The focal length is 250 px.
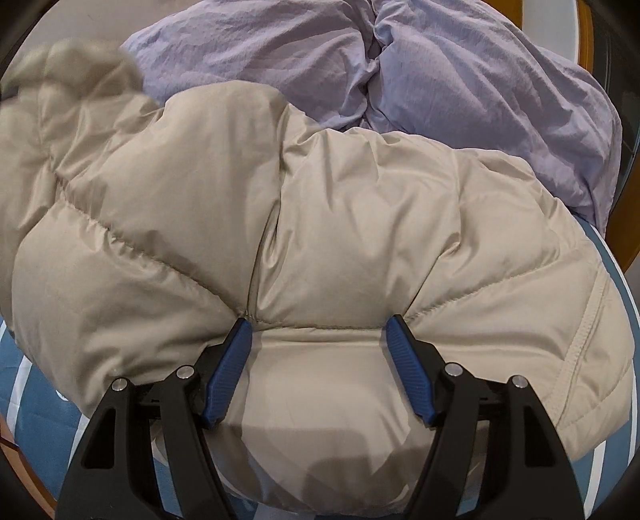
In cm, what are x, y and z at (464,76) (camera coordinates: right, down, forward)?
(20.3, -25.7, 22.9)

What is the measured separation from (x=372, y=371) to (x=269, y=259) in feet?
0.240

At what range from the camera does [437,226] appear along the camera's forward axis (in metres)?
0.110

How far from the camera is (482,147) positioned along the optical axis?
0.280 m

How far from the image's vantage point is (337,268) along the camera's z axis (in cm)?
10.9

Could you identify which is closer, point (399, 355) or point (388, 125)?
point (399, 355)

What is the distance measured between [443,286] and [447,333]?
0.023 metres

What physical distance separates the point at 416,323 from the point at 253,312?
8.1 cm

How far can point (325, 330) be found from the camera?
0.399ft

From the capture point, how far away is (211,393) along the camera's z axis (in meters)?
0.065

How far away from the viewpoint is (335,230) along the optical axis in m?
0.110

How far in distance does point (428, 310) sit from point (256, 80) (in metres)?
0.369

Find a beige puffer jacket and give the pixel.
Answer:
[320, 224]

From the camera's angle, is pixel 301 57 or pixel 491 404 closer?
pixel 491 404

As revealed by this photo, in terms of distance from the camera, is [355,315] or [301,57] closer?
[355,315]

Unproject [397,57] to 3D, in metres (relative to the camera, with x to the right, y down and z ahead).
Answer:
(0.112, -0.291, 0.251)

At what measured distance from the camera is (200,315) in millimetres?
98

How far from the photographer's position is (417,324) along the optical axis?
112 mm
